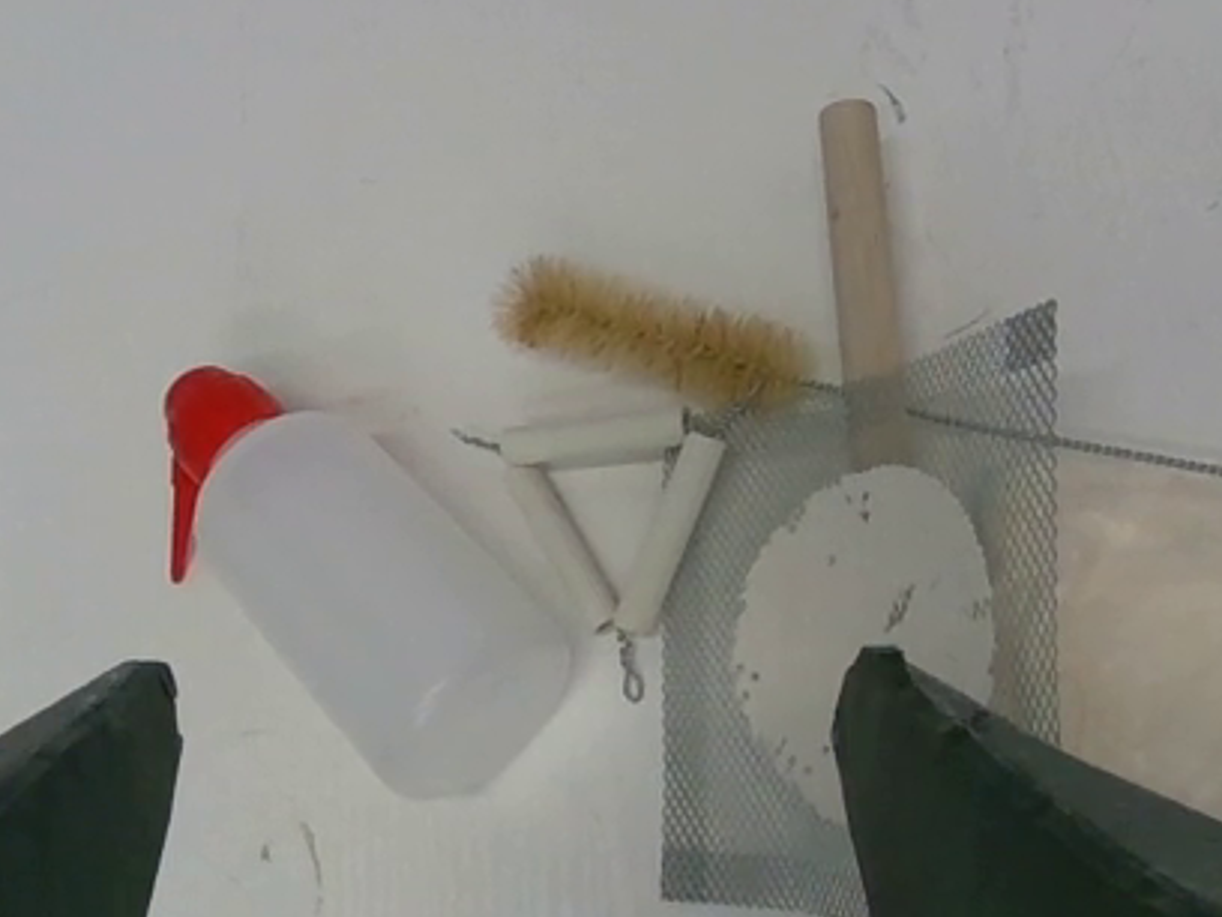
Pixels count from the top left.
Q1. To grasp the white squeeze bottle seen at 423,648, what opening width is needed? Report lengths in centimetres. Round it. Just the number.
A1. 6

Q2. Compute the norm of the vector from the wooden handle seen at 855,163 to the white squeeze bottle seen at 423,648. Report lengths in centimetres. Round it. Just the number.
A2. 16

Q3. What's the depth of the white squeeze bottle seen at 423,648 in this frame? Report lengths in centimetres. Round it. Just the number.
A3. 32

